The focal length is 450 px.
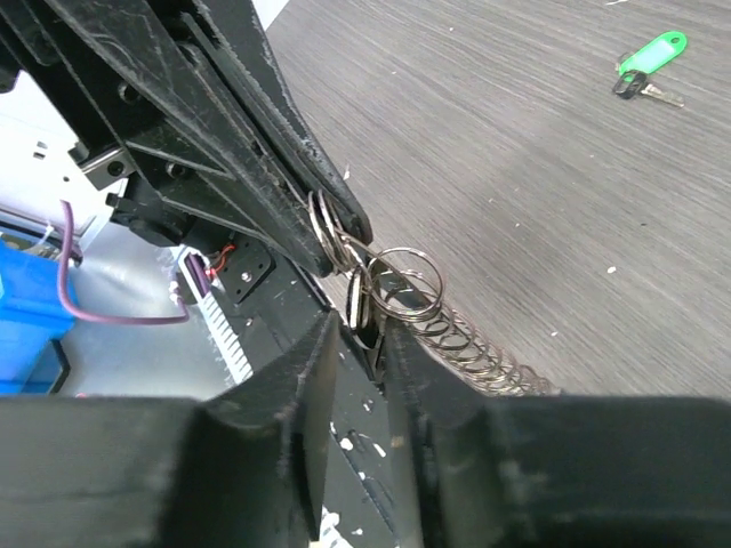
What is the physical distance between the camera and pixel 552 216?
1.169 ft

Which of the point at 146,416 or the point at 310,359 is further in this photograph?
the point at 310,359

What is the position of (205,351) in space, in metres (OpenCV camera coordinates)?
(-0.189, 0.090, 0.519)

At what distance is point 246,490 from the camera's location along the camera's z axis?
0.151ft

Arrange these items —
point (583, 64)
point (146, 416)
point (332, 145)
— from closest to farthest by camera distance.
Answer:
point (146, 416) → point (583, 64) → point (332, 145)

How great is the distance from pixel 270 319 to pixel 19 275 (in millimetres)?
446

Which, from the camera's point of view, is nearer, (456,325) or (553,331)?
(456,325)

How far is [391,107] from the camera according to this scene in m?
0.478

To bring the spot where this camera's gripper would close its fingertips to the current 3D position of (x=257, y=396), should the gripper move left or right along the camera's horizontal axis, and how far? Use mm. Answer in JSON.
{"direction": "left", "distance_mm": 17}

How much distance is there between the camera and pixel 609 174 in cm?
34.2

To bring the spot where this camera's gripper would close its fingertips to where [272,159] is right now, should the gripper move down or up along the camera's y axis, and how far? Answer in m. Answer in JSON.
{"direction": "up", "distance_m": 0.049}

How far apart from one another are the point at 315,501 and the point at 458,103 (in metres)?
0.424

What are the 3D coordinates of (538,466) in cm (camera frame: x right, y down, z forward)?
(1.2, 1.4, 3.2)

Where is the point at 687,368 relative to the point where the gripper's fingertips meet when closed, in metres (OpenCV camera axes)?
(0.208, 0.043, 0.135)

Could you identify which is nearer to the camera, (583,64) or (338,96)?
(583,64)

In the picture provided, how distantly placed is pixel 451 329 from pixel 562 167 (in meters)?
0.275

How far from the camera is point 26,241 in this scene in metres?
0.753

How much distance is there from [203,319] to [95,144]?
409 mm

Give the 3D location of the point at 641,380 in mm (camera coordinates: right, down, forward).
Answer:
(182, 71, 295)

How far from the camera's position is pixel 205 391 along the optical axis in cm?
50.1

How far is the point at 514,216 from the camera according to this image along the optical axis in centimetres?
37.3

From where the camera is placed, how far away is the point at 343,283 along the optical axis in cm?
44.5

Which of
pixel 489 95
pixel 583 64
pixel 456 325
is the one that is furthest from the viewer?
pixel 489 95

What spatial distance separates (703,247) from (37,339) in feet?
2.694

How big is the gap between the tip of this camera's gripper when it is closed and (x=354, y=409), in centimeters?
27.0

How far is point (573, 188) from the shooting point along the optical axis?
0.353m

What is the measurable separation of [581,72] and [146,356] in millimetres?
578
